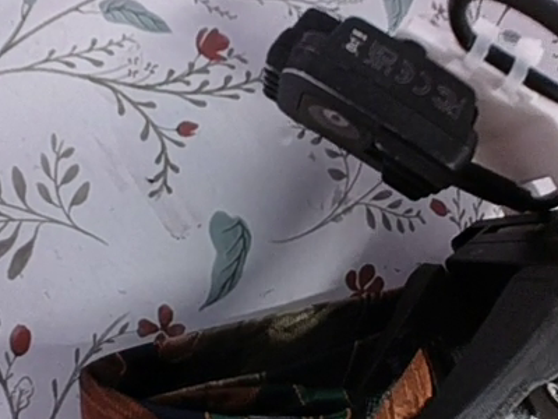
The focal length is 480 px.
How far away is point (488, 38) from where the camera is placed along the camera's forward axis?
0.311 feet

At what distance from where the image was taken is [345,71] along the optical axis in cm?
10.0

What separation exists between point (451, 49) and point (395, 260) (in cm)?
8.3

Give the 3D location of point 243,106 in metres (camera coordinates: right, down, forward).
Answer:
(-0.011, -0.032, 0.146)

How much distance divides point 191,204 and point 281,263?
0.106ft

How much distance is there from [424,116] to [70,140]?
0.298 ft

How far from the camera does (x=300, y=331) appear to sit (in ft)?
0.443

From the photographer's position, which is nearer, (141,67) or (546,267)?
(546,267)

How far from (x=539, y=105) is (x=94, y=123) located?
0.114 meters

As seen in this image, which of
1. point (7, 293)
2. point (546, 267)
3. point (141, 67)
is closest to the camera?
point (546, 267)

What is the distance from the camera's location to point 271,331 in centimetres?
13.2

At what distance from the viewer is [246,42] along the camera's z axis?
0.491ft

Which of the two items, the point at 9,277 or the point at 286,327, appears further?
the point at 286,327

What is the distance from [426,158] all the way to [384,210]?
0.065 metres

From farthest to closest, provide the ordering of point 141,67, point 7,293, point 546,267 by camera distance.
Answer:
point 141,67 → point 7,293 → point 546,267

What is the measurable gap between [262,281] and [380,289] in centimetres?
4.4

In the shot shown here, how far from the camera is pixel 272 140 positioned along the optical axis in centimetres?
14.8

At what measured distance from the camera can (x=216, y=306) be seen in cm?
13.2

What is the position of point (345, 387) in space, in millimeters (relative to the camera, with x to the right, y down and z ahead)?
(20, 52, 131)

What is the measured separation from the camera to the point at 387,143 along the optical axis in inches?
4.09

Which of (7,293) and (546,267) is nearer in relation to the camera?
(546,267)

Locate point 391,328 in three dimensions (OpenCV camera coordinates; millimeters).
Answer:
(35, 36, 141)

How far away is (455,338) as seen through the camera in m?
0.140
